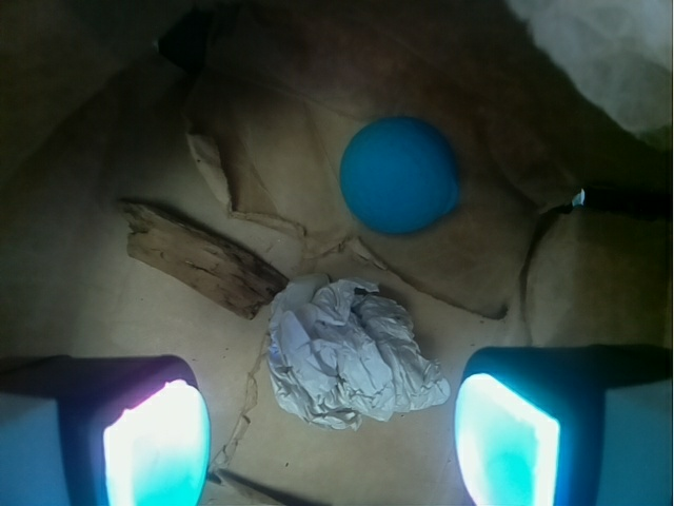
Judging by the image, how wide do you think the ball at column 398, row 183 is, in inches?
About 1.5 inches.
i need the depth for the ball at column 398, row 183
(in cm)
About 11.2 centimeters.
